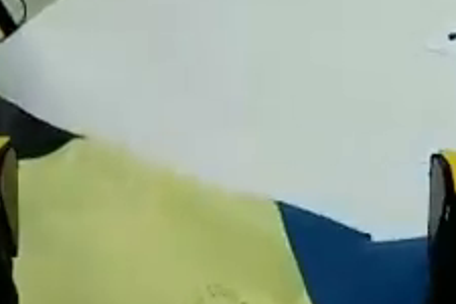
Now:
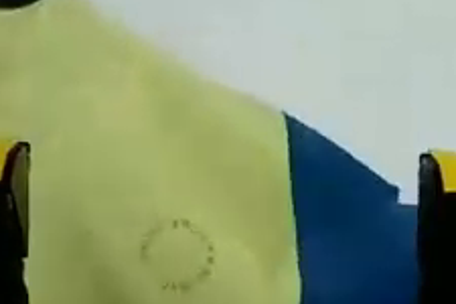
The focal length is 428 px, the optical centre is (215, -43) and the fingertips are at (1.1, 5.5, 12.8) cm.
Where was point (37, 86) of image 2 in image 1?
[70, 215]
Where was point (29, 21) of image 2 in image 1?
[52, 165]
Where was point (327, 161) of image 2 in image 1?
[318, 229]
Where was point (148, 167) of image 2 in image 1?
[180, 259]
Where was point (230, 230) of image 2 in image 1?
[252, 287]
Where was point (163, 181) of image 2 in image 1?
[194, 266]
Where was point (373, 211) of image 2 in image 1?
[362, 256]
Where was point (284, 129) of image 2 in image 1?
[278, 213]
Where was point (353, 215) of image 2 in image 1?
[348, 264]
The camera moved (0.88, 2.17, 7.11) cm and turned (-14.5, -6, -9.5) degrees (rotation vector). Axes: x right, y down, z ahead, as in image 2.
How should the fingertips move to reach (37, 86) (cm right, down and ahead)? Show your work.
In image 1: (70, 215)
Lens distortion: too large to triangulate
Depth ≈ 23.0 cm
Right of the camera ≈ -10.6 cm
Down from the camera ≈ 7.7 cm
From the fingertips = (right, down, depth) − fingertips = (-10.6, 7.7, 23.0) − (1.1, 5.5, 12.8) = (-11.7, 2.2, 10.2) cm
If I closed now, would that point be between the fingertips? no
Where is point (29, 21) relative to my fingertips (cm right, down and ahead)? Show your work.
In image 1: (52, 165)
Lens distortion: too large to triangulate
Depth ≈ 27.6 cm
Right of the camera ≈ -13.0 cm
Down from the camera ≈ 4.5 cm
From the fingertips = (right, down, depth) − fingertips = (-13.0, 4.5, 27.6) − (1.1, 5.5, 12.8) = (-14.1, -1.0, 14.8) cm
If I closed now, would that point be between the fingertips? no
